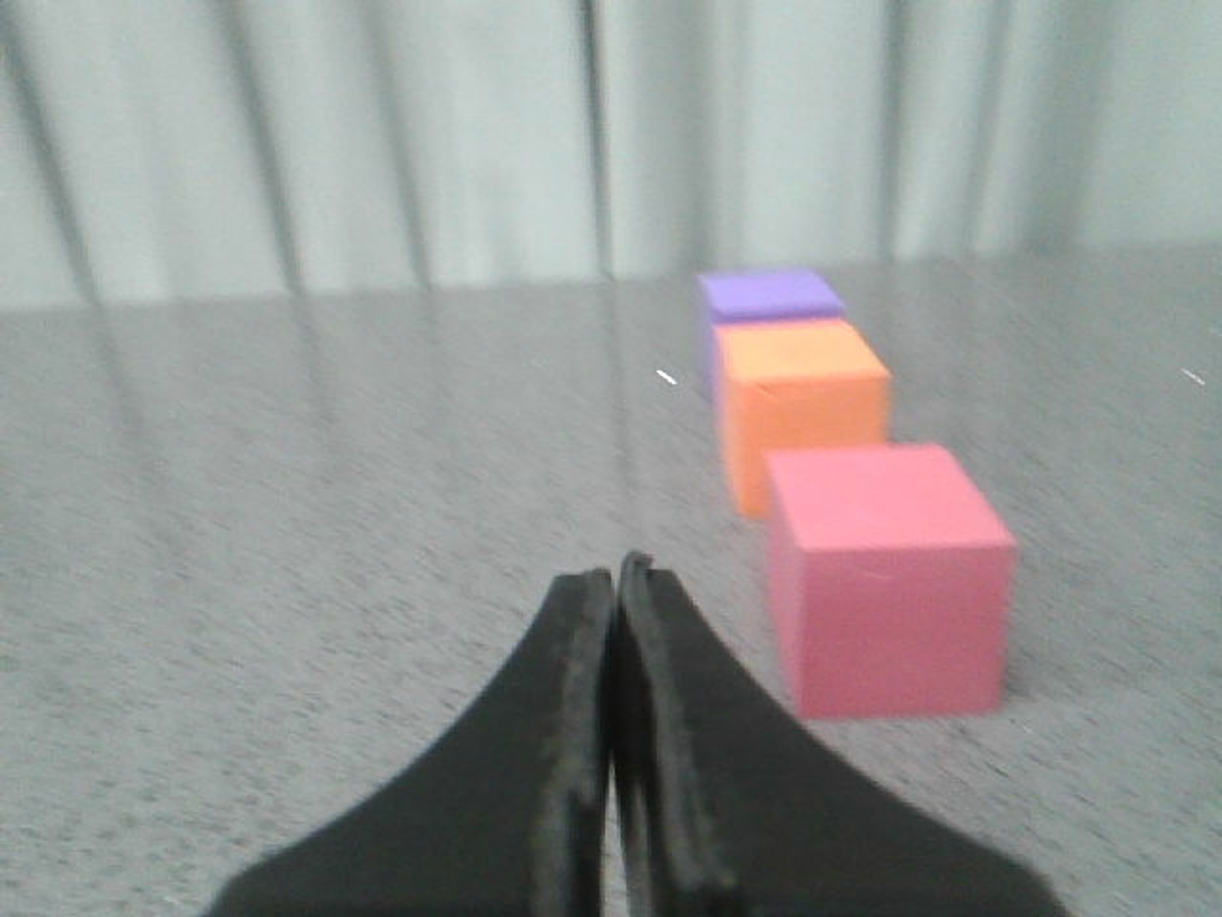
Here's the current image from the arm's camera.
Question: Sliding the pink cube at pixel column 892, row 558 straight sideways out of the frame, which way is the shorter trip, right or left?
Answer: Right

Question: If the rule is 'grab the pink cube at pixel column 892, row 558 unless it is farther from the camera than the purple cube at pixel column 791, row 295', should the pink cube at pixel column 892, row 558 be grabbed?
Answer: Yes

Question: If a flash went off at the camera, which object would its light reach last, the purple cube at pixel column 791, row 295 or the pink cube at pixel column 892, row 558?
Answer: The purple cube

